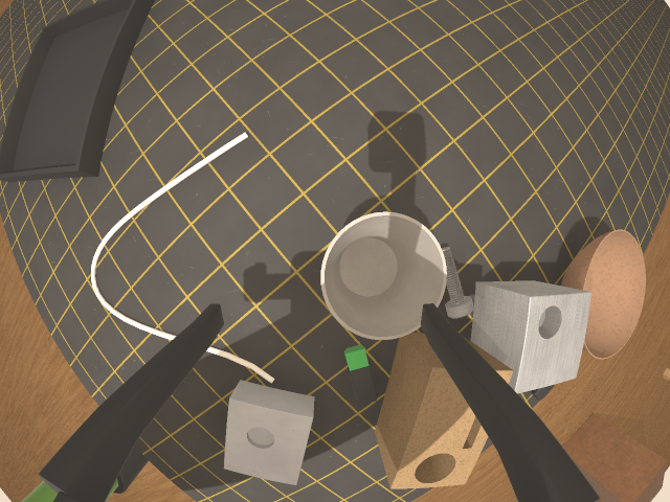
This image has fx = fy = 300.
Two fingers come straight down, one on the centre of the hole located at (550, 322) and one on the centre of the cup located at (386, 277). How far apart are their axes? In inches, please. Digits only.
5
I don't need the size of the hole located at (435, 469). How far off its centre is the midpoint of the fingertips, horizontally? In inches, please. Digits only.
6
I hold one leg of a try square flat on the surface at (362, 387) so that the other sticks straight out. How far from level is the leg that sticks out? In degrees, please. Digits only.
90
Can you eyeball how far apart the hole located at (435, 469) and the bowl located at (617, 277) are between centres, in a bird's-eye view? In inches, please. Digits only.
9
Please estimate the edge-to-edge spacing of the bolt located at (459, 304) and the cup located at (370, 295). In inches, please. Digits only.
1
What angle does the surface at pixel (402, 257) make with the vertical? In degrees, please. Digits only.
11
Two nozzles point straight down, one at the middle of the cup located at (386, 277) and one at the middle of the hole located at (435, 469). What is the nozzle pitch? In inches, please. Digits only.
6
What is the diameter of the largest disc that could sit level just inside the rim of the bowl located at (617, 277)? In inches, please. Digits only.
5
